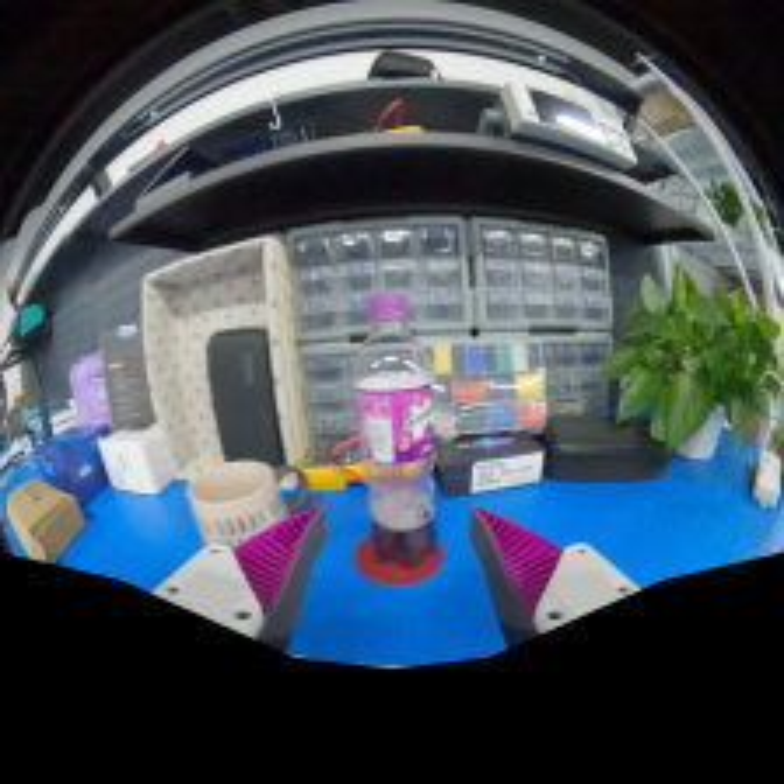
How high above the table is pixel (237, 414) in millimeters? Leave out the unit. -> 115
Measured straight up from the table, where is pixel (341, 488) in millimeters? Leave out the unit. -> 0
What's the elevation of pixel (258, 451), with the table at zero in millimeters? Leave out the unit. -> 58
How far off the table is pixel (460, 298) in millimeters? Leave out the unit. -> 248
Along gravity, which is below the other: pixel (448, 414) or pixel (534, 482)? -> pixel (534, 482)
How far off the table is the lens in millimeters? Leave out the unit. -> 224
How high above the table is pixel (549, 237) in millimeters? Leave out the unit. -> 356
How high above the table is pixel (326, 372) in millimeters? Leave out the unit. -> 149
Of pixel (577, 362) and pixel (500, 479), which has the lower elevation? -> pixel (500, 479)
